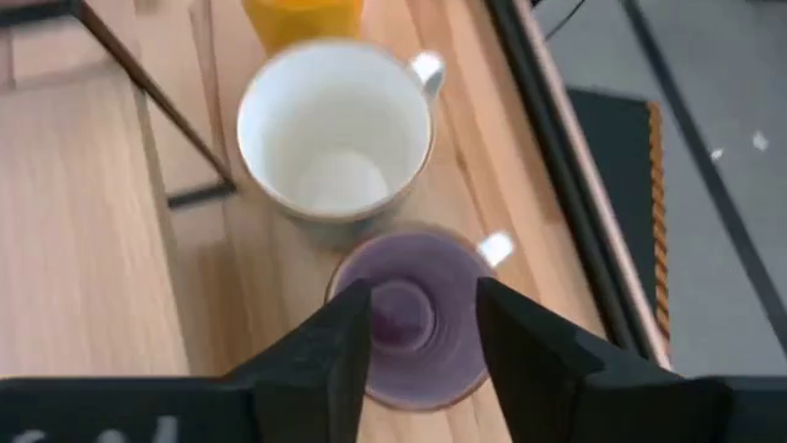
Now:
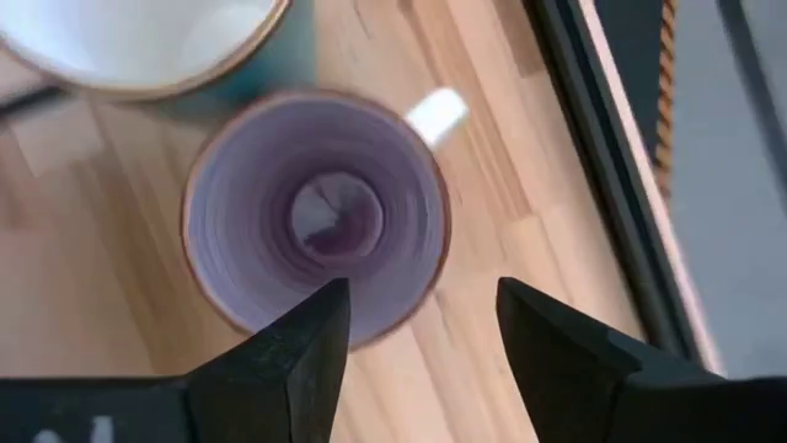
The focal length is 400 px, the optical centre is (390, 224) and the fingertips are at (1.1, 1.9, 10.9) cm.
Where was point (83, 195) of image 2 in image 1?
[201, 272]
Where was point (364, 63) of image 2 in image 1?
[427, 204]
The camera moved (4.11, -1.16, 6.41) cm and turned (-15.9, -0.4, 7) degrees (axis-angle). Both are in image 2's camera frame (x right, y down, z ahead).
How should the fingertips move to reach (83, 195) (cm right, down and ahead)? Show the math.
Same point in image 1: (201, 272)
Lens distortion: small
Corrected for the turn = (201, 272) rotated by (15.9, 0.4, -7) degrees = (205, 183)
Parallax in x = 205 - 83 = 122 px
Pixels from centre = 205 - 390 = -185 px
Depth = (focal length · move right - pixels from centre · move ahead) / parallax = (400 · 4.11 - (-185) · 6.41) / 122 = (1644 - (-1185.85)) / 122 = 2829.85 / 122 = 23.2 cm
Right of the camera ≈ -18.1 cm
Down from the camera ≈ -1.7 cm
From the fingertips = (right, down, depth) - fingertips = (-18.1, -1.7, 23.2) - (1.1, 1.9, 10.9) = (-19.2, -3.6, 12.3) cm
Would closing now pinch that exact spot? no
